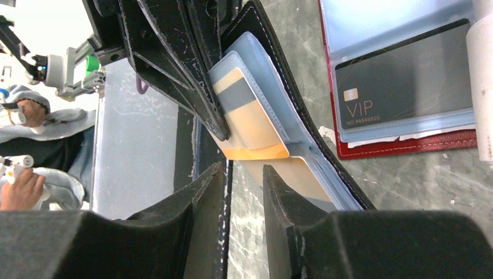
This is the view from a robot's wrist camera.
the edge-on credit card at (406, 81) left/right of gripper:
right
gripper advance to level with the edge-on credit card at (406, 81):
2.2 inches
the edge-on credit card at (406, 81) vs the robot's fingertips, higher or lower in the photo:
higher
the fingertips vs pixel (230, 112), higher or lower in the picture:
lower
